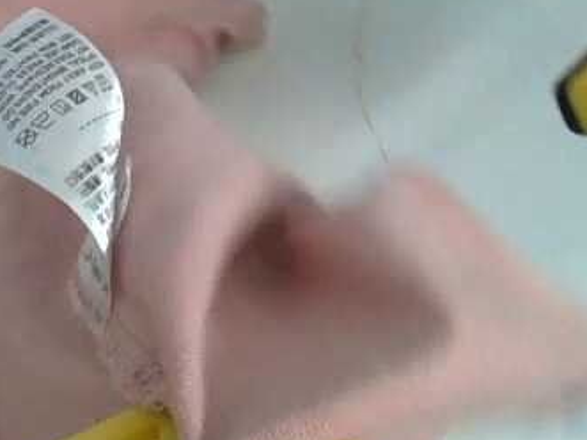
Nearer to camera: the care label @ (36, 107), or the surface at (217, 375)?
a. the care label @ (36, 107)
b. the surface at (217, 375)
b. the surface at (217, 375)
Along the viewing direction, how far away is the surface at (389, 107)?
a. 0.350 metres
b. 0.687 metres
a. 0.350 metres
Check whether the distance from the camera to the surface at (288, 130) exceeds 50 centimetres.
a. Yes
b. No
b. No
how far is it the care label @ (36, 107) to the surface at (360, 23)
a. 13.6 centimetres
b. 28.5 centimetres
b. 28.5 centimetres
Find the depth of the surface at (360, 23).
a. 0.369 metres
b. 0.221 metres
a. 0.369 metres
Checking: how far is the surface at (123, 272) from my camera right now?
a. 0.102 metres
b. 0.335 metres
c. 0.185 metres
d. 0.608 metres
a. 0.102 metres
